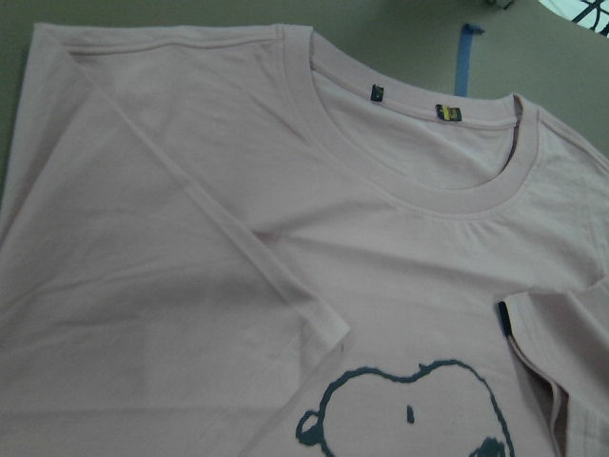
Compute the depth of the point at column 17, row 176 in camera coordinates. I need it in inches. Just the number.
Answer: 8.1
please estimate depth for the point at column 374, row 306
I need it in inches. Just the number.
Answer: 9.5
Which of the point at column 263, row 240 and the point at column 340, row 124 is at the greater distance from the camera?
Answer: point at column 340, row 124
